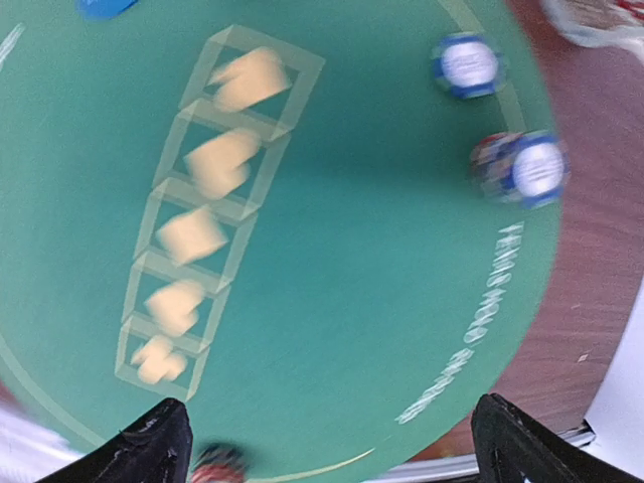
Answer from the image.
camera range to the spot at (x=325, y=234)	18.8 cm
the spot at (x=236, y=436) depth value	21.6 cm
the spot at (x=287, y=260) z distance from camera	18.9 cm
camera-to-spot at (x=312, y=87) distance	16.8 cm
